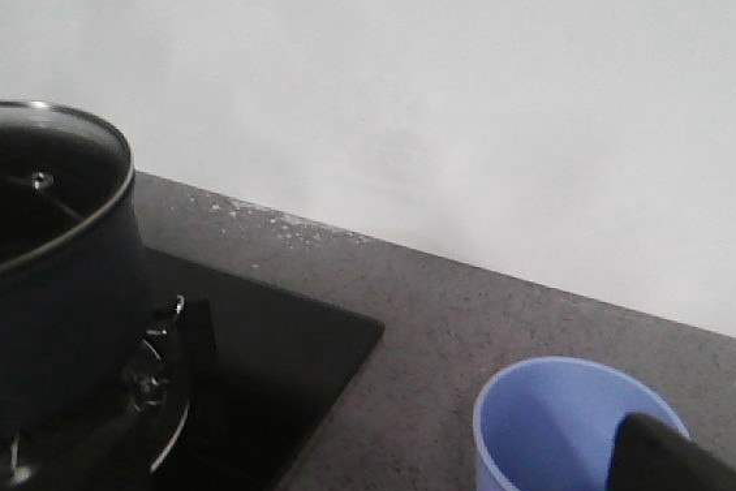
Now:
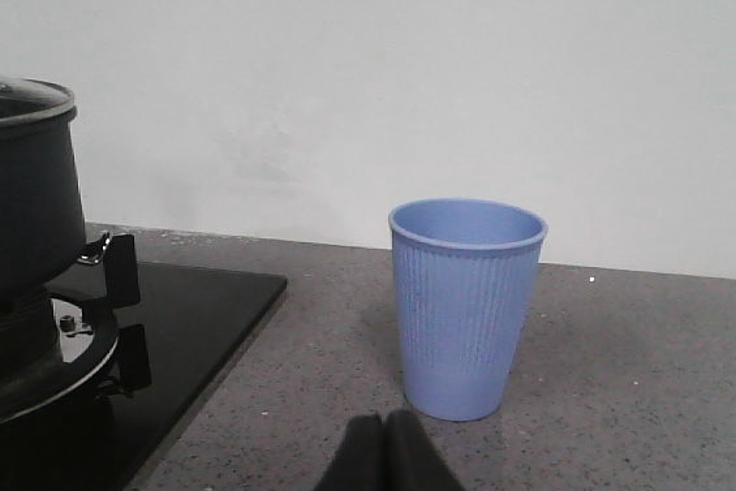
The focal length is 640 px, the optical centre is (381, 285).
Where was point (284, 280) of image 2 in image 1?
[381, 327]
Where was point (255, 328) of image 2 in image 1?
[335, 405]
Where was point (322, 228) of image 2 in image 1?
[442, 239]
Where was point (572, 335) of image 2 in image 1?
hidden
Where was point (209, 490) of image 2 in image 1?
out of view
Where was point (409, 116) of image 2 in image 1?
[566, 137]
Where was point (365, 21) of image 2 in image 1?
[525, 12]
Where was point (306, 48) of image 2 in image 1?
[445, 38]
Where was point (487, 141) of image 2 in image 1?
[666, 182]
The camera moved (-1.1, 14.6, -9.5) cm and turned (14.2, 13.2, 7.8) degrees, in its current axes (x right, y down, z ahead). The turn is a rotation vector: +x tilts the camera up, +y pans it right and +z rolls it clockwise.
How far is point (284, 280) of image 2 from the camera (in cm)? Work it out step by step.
In image 1: (381, 327)
Lens distortion: small
With the camera's turn undone = (381, 327) rotated by (-14.2, -13.2, -7.8) degrees = (244, 506)
Shift in y = 506 - 280 = 226 px
Pixels from centre = 506 - 285 = 221 px
Depth = (focal length · move down - pixels from centre · move ahead) / shift = (640 · 14.6 - 221 · (-9.5)) / 226 = (9344 - (-2099.5)) / 226 = 11443.5 / 226 = 50.6 cm
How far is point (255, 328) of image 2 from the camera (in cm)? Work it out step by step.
In image 1: (335, 405)
Lens distortion: small
With the camera's turn undone = (335, 405) rotated by (-14.2, -13.2, -7.8) degrees = (202, 608)
Shift in y = 608 - 328 = 280 px
Pixels from centre = 608 - 285 = 323 px
Depth = (focal length · move down - pixels from centre · move ahead) / shift = (640 · 14.6 - 323 · (-9.5)) / 280 = (9344 - (-3068.5)) / 280 = 12412.5 / 280 = 44.3 cm
